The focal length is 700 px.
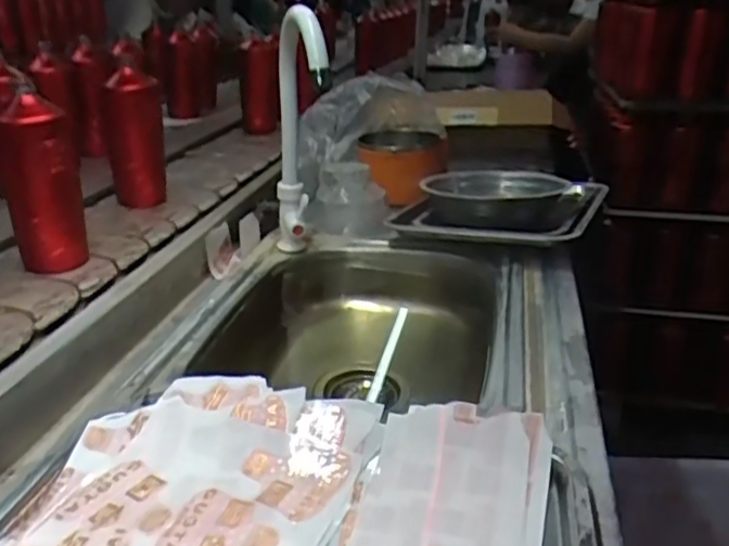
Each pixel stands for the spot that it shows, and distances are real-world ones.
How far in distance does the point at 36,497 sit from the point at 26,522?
22mm

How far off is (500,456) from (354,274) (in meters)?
0.517

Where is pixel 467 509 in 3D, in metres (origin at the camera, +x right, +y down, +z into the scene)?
(0.069, 0.159, 0.471)

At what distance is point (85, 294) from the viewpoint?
0.744 meters

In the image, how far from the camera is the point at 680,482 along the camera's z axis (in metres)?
1.138

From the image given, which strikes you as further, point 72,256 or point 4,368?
point 72,256

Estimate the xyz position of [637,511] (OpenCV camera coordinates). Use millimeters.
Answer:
(441, 386, 1135)

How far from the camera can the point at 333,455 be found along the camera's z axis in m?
0.524

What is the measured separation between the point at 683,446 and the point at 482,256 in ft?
3.922

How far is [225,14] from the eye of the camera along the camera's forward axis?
7.763ft

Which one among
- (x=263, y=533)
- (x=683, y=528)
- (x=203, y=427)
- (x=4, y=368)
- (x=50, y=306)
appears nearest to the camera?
(x=263, y=533)

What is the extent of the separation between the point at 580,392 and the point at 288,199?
46.9 centimetres

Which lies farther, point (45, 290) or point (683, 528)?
point (683, 528)

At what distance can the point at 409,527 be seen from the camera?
1.504ft

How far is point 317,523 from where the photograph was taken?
470 mm

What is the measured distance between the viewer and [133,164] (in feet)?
3.362

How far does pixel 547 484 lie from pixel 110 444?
32.8cm

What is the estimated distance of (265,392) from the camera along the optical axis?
0.567 metres

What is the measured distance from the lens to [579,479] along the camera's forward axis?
0.482 m

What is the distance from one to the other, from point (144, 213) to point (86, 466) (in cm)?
54.9

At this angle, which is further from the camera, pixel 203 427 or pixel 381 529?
pixel 203 427

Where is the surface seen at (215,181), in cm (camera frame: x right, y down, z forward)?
(-24.5, -15.1, 115.2)

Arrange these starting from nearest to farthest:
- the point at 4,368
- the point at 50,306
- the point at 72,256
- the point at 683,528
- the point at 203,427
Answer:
the point at 203,427 → the point at 4,368 → the point at 50,306 → the point at 72,256 → the point at 683,528
